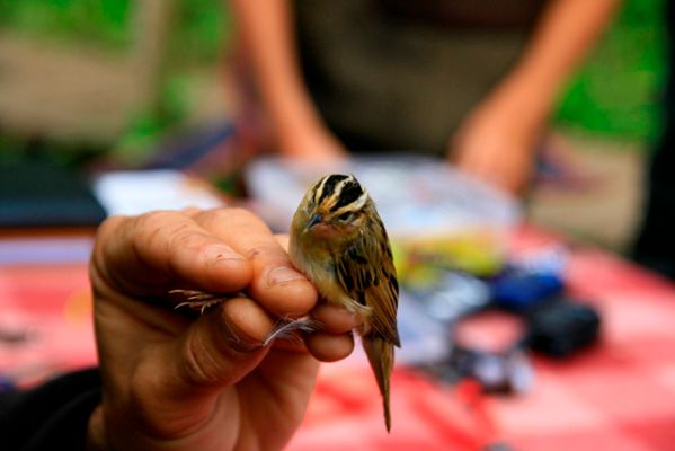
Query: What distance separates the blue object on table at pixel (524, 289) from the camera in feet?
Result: About 4.2 ft
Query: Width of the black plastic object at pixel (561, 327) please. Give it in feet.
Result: About 0.2 ft
